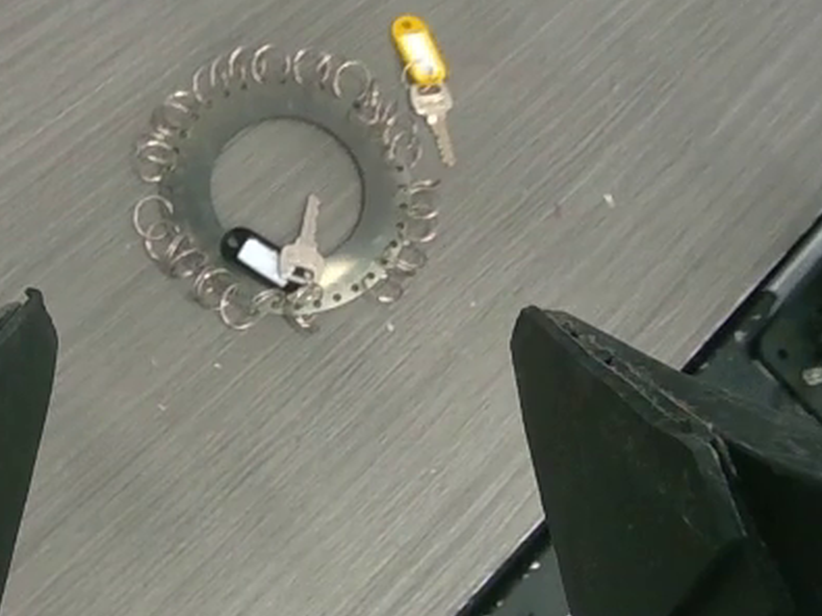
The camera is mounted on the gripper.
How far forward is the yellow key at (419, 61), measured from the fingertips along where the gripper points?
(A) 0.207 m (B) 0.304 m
B

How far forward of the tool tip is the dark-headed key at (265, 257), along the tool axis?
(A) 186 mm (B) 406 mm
A

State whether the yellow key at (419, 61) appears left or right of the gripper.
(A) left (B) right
B

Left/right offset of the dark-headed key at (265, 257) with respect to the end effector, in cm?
left: 1.6 cm

